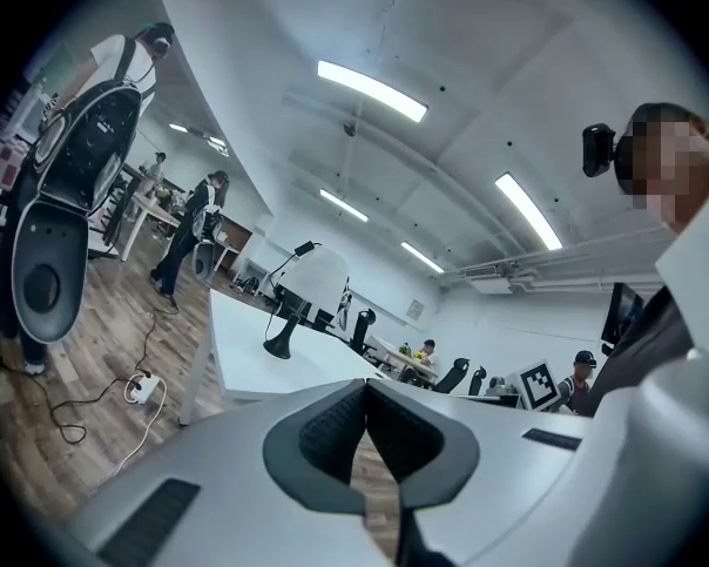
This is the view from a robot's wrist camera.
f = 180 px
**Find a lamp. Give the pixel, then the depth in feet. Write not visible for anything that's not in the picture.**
315,274, 1.7 feet

